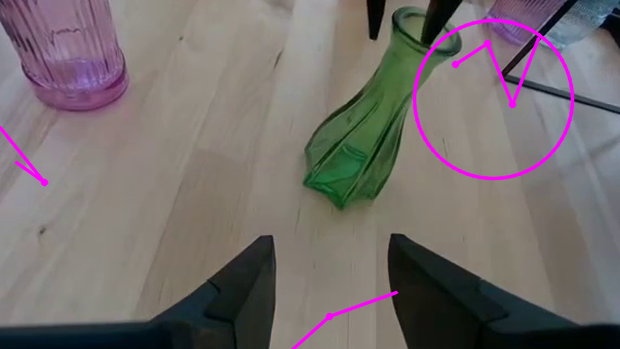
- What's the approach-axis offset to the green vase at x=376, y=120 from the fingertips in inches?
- 4.4 inches
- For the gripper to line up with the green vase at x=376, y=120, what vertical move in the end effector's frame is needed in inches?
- 0.9 inches up
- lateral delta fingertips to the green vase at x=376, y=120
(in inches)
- 1.5 inches to the right
